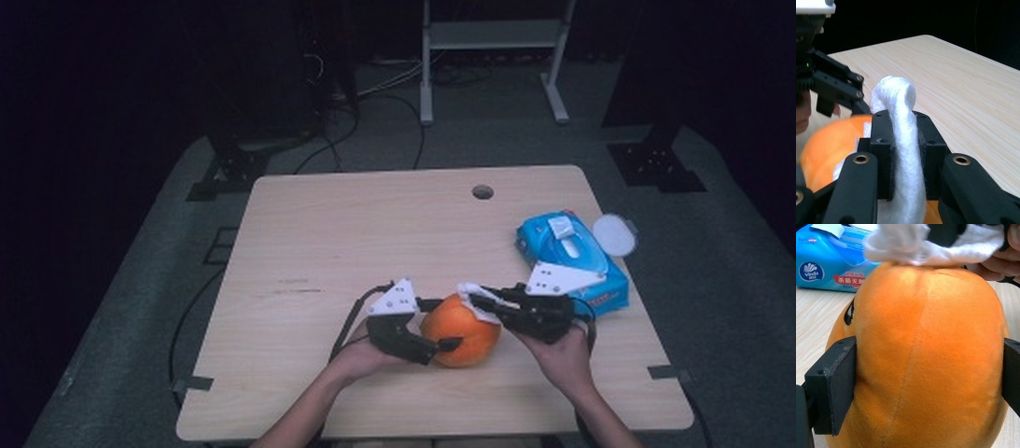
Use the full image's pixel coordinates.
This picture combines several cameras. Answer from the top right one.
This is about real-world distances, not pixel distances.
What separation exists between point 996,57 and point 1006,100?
4.477 ft

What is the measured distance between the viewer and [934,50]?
58.8 centimetres

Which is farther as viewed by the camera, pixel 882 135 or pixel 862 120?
pixel 862 120

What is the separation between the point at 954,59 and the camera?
54.5 centimetres

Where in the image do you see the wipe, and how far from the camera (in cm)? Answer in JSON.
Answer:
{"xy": [896, 98], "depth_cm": 10.4}

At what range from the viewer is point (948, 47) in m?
0.61

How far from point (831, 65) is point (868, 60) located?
340 mm

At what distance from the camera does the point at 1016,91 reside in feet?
1.41

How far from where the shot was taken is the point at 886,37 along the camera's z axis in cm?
100.2

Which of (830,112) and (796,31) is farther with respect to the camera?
(830,112)

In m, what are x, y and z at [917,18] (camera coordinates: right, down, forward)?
(0.050, -0.511, 1.119)

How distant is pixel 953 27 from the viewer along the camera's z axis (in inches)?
54.84

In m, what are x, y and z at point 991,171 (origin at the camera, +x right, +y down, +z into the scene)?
(0.101, 0.073, 0.266)

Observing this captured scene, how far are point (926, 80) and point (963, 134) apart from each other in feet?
0.55

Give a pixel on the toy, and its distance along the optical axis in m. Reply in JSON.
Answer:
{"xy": [830, 144], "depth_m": 0.104}

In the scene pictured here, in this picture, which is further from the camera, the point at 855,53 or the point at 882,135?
the point at 855,53

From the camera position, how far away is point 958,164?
0.07 meters

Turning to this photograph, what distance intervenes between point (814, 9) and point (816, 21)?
13 mm

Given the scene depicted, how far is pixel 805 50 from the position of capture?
158 mm
